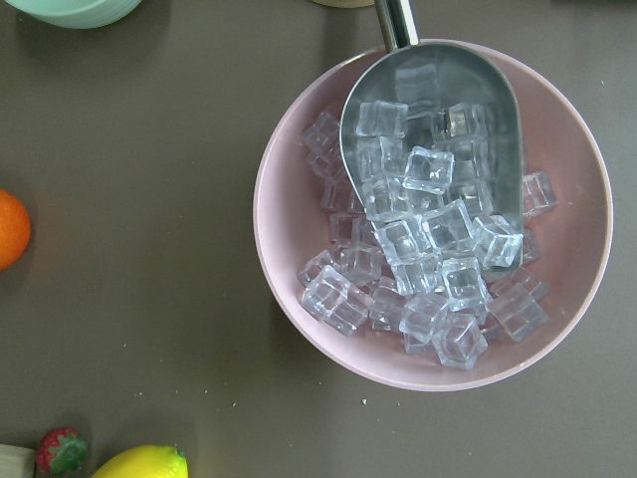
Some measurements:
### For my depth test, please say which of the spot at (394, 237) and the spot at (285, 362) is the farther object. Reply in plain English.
Of the spot at (394, 237) and the spot at (285, 362), the one sitting further away is the spot at (285, 362).

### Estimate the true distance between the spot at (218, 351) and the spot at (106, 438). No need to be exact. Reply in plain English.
Measured in 3D, the distance from the spot at (218, 351) to the spot at (106, 438) is 109 millimetres.

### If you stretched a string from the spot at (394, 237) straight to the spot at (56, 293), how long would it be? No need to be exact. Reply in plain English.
Taking depth into account, the spot at (394, 237) and the spot at (56, 293) are 276 millimetres apart.

